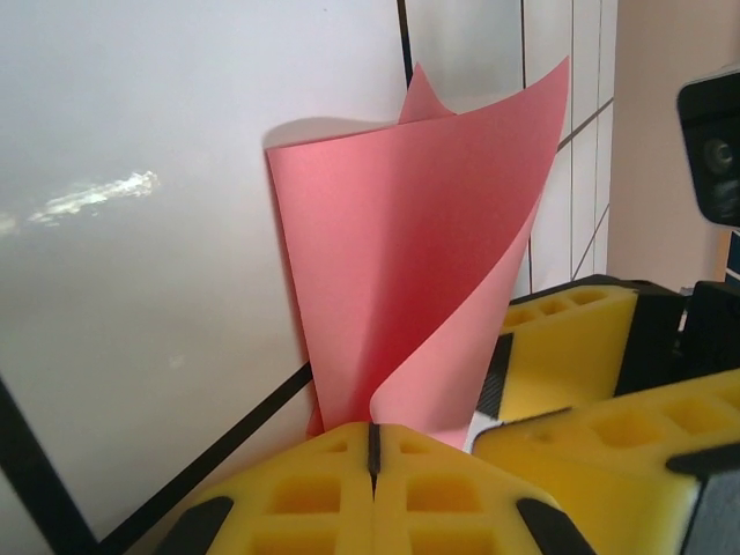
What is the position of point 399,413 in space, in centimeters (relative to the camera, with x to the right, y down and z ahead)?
(0.7, 3.1, 10.7)

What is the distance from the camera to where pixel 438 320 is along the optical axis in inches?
4.28

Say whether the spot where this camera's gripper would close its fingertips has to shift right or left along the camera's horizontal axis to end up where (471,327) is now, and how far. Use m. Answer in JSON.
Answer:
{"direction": "right", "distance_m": 0.024}

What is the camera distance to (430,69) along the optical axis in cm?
12.1

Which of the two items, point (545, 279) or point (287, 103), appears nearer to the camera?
point (287, 103)

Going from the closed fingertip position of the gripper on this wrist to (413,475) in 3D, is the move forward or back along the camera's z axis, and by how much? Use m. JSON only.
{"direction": "back", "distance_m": 0.025}

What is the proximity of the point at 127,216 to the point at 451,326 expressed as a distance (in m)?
0.076

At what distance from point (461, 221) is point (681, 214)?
1.663 ft

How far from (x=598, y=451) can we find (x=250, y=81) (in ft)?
0.292

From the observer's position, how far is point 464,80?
0.139 metres

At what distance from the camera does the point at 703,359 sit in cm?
13.7

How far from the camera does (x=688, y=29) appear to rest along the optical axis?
43.4 cm

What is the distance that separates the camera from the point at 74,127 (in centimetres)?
5.2

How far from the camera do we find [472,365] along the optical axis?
0.119 meters

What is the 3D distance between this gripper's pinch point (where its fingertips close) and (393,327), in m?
0.026

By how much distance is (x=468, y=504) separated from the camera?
70 mm

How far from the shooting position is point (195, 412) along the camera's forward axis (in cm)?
6.9

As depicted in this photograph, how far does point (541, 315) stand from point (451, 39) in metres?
0.087

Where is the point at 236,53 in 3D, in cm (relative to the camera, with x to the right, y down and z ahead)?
(-2.0, -3.4, 6.9)

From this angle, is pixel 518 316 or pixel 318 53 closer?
pixel 318 53

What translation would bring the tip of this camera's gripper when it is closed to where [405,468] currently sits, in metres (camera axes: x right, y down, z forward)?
(0.004, -0.005, -0.023)

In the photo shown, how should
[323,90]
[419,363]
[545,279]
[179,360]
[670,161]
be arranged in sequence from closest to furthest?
[179,360] < [323,90] < [419,363] < [545,279] < [670,161]

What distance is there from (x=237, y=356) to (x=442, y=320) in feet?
0.170

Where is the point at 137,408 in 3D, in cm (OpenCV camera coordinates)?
(-3.1, 1.7, 6.1)

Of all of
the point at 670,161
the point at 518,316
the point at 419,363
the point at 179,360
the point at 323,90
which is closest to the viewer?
the point at 179,360
